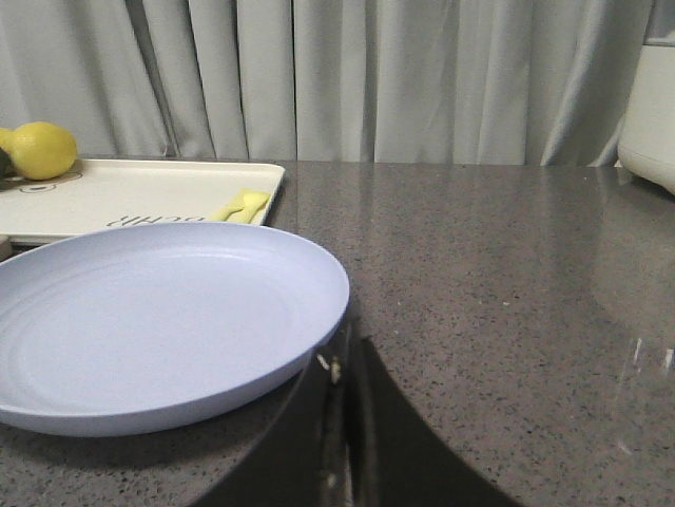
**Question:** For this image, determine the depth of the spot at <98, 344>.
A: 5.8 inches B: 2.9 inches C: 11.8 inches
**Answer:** C

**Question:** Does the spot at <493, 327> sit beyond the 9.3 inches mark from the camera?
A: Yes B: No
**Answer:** A

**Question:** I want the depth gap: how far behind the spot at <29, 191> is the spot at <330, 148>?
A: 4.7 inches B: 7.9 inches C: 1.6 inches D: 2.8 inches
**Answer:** B

